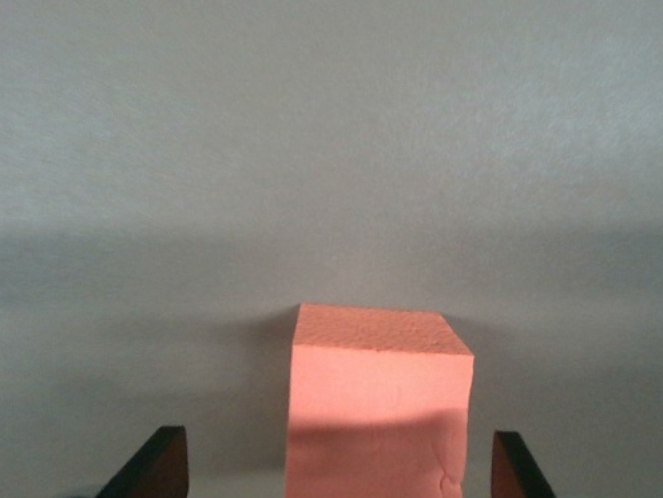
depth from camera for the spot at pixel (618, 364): 21.8cm
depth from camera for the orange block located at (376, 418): 15.8cm
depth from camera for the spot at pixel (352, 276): 21.5cm
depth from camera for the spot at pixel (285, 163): 21.1cm
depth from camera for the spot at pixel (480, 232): 21.3cm
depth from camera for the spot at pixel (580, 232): 21.2cm
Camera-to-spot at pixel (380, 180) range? 21.1cm
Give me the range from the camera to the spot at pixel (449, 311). 21.6cm
